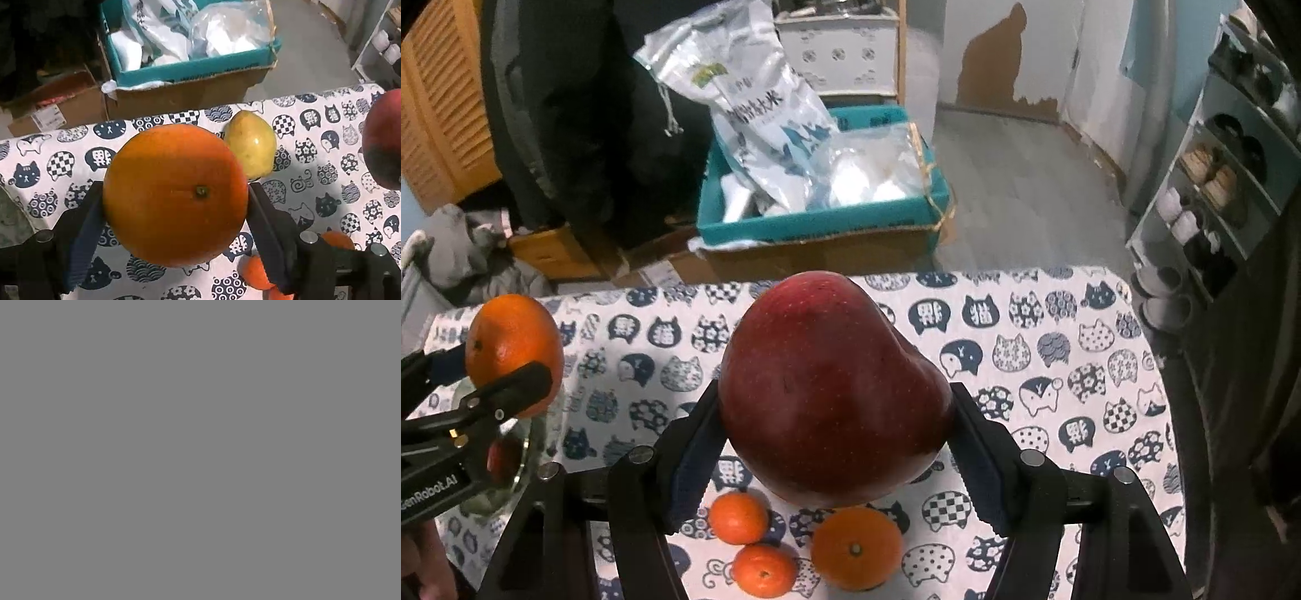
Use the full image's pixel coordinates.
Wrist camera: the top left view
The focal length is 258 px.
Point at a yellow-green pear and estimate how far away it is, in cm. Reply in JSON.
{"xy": [250, 143], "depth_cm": 27.6}
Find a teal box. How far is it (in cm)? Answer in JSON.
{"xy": [188, 74], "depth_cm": 47.0}
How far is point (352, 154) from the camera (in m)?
0.344
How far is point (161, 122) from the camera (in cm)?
32.5
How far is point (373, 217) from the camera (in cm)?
28.1
